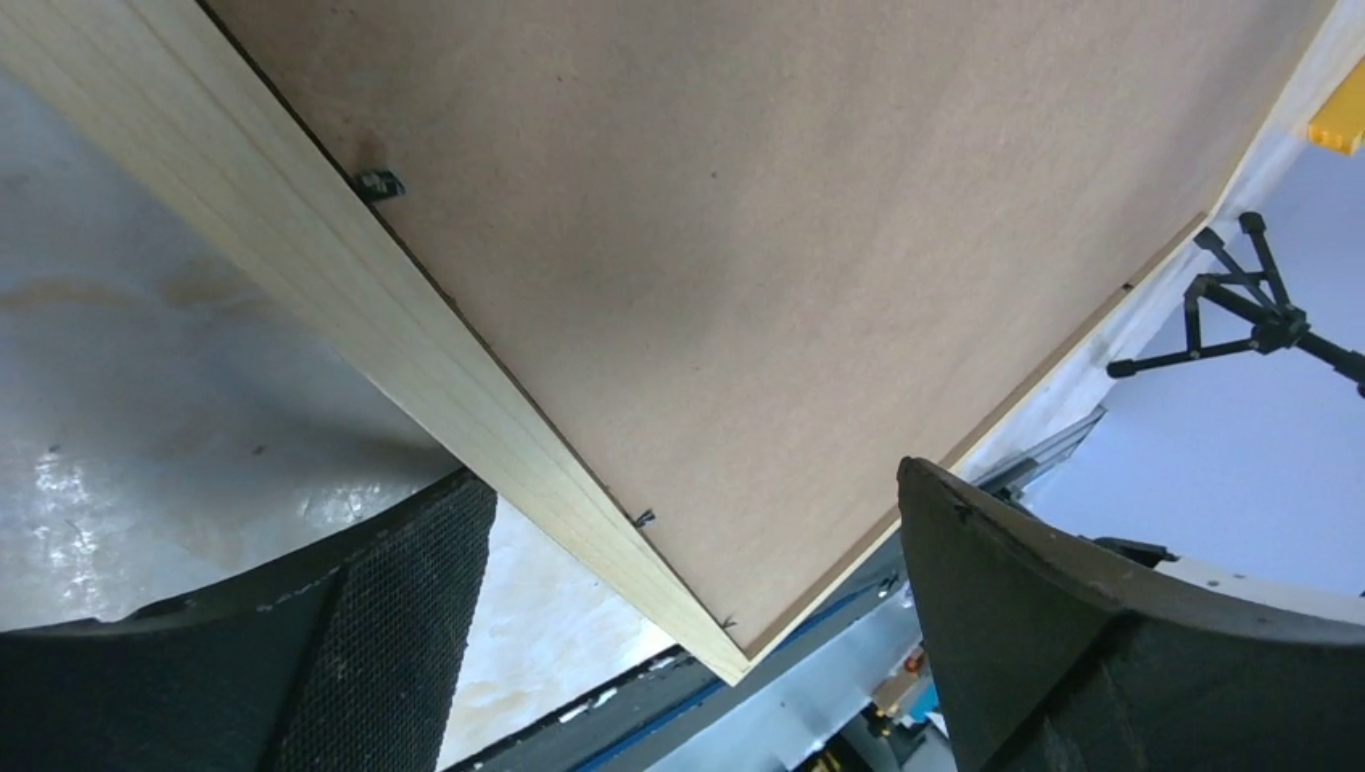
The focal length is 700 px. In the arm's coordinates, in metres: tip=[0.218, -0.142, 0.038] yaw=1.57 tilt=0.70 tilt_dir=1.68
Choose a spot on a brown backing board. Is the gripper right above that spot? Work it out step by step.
Brown backing board: at (775, 216)
Going straight down, the gripper lands at: (622, 407)
Gap right in the image ≈ 0.046 m
Gap up in the image ≈ 0.033 m
Image right, in the arm's axes = (cos(yaw), sin(yaw)) = (cos(1.57), sin(1.57)) = (0.001, 1.000)
Image up, in the arm's axes = (-sin(yaw), cos(yaw)) = (-1.000, 0.001)
Move = gap right · image right + gap up · image up = 0.046 · (0.001, 1.000) + 0.033 · (-1.000, 0.001) = (-0.033, 0.046) m
New position = tip + move = (0.218, -0.142) + (-0.033, 0.046) = (0.185, -0.096) m
Distance to move = √((-0.033)² + 0.046²) = 0.057 m
Lined up (within 0.02 m)? 0.057 ≥ 0.02, so no
